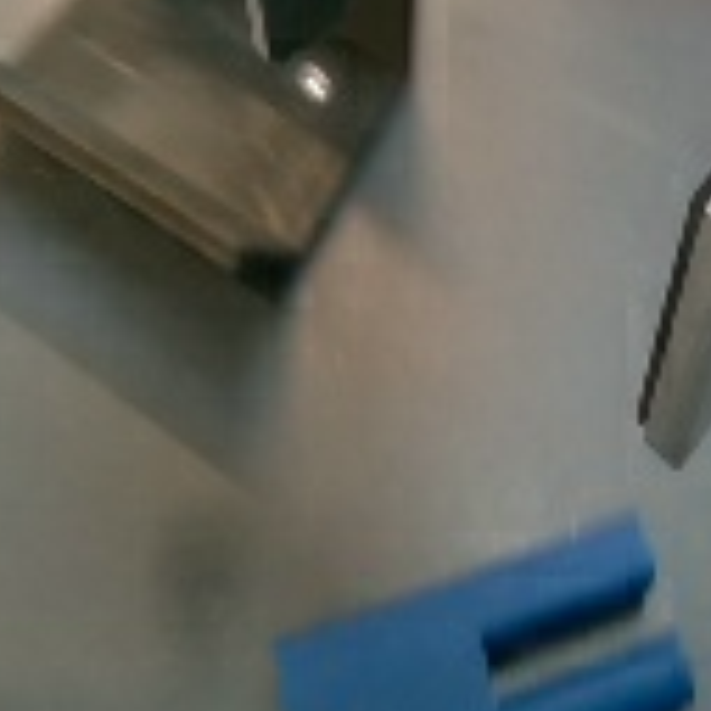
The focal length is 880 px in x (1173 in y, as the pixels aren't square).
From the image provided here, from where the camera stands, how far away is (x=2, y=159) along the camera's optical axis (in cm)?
30.3

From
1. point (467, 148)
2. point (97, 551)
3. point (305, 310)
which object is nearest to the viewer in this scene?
point (97, 551)

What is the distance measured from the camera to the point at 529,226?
28.8 cm

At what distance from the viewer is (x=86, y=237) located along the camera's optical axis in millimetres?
288

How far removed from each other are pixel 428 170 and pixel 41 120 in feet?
0.398

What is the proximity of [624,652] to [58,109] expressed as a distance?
8.18 inches

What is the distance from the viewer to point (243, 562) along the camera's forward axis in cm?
24.3

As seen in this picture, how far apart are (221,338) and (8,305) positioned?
0.218ft

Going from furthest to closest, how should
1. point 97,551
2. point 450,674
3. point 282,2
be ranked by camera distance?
1. point 97,551
2. point 450,674
3. point 282,2

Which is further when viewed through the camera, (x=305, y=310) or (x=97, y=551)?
(x=305, y=310)

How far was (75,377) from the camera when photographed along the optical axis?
0.267 metres

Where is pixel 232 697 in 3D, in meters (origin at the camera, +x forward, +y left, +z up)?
(0.228, 0.031, -0.066)

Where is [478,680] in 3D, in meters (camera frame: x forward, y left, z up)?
(0.213, -0.030, -0.060)

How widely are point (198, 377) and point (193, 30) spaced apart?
0.105 m

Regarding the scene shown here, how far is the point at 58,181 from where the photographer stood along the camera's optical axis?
29.9 cm

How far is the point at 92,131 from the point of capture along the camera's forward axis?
0.918ft

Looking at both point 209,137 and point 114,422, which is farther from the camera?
point 209,137

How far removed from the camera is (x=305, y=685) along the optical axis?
213 mm

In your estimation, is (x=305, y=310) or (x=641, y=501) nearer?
(x=641, y=501)

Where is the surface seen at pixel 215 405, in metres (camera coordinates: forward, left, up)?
(0.263, 0.041, -0.011)

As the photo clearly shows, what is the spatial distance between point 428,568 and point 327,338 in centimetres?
6.4

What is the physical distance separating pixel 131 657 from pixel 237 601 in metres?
0.029

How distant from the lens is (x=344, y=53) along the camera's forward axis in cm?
31.1
